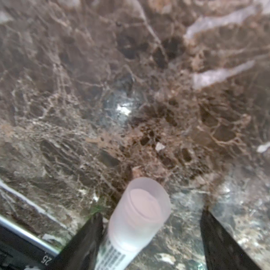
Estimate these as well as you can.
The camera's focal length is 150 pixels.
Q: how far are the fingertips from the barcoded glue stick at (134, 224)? About 2.3 centimetres
